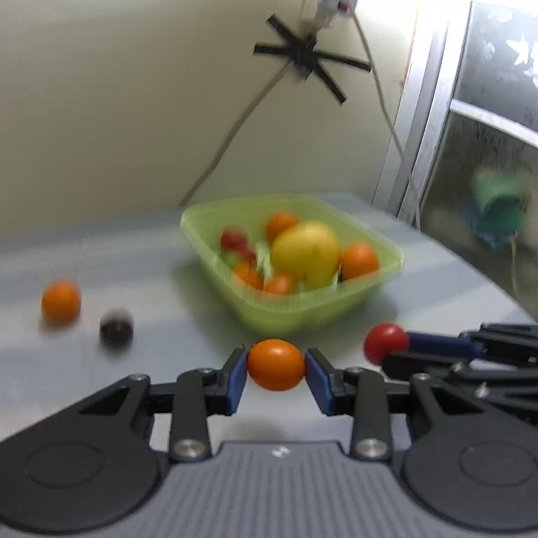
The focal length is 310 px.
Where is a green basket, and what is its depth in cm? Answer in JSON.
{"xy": [372, 286], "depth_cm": 25.7}
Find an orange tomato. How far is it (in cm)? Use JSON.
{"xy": [276, 364], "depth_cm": 13.9}
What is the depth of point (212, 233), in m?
0.321
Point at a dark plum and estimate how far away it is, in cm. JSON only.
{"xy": [116, 329], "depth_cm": 20.2}
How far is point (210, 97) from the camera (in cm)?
37.3
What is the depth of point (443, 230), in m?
0.594
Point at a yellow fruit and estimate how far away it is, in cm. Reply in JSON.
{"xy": [306, 253], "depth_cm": 25.5}
